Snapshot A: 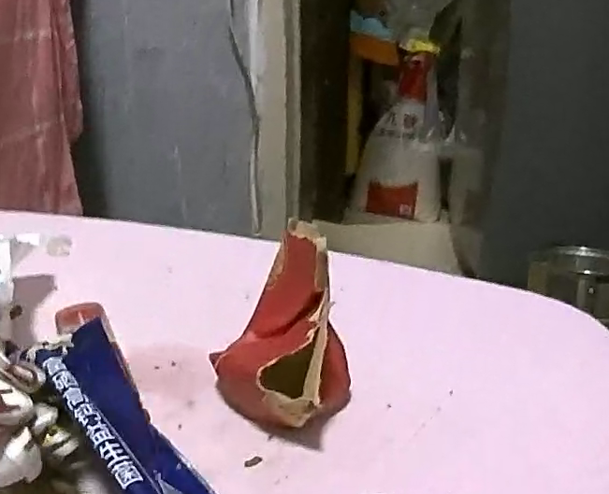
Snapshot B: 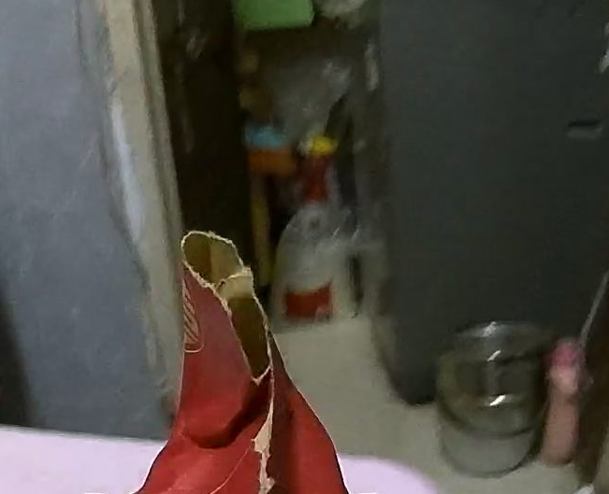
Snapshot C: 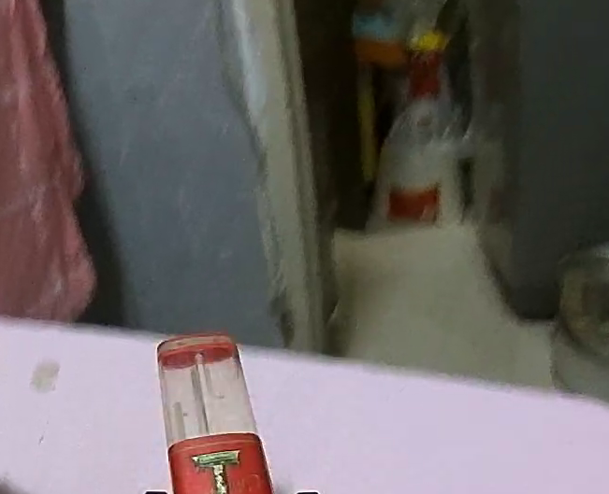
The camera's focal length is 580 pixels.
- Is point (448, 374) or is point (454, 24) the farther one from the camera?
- point (454, 24)
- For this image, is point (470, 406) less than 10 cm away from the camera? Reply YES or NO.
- NO
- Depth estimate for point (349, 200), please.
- roughly 155.3 cm
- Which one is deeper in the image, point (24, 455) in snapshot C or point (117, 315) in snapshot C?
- point (117, 315) in snapshot C
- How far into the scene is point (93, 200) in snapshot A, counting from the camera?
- roughly 80.0 cm
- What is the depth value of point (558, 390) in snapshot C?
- roughly 94.2 cm
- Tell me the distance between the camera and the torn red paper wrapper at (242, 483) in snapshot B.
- roughly 9.3 cm
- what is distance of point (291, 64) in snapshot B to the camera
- roughly 182.1 cm
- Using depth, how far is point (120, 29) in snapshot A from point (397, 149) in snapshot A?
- roughly 103.7 cm
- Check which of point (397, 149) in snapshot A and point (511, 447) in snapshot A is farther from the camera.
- point (397, 149) in snapshot A
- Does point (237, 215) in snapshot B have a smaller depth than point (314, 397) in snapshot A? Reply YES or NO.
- NO
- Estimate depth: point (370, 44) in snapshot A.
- roughly 149.0 cm
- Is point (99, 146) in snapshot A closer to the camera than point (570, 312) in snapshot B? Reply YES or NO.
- YES
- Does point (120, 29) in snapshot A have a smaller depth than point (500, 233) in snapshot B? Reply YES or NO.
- YES
